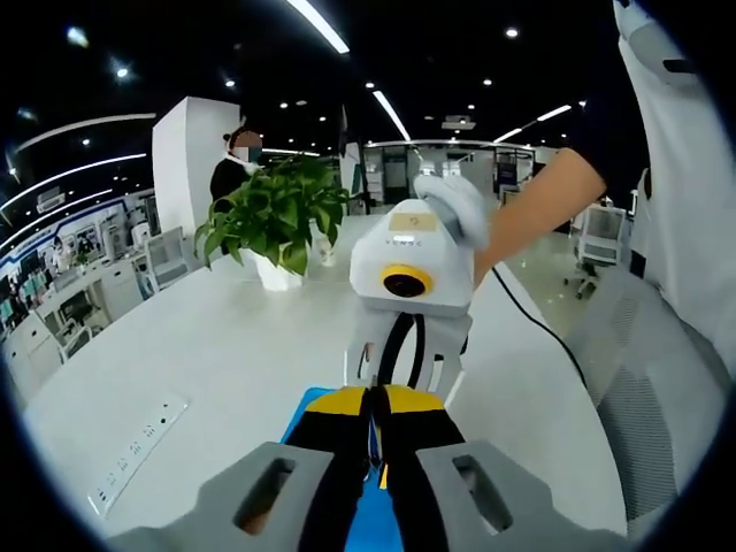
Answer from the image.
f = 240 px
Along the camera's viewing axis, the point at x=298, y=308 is 516mm out.
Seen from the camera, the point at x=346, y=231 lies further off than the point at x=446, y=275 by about 1110mm.
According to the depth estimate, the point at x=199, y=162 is 2205mm from the camera.
